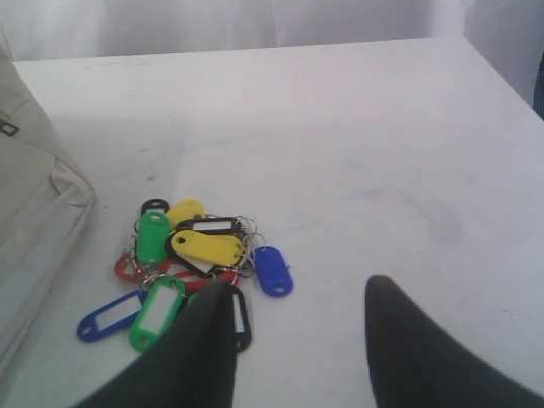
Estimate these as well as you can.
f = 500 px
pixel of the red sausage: Red sausage not visible
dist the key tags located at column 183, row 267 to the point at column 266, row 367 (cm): 9.4
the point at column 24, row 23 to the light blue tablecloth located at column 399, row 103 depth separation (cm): Not in view
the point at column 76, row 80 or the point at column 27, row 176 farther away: point at column 76, row 80
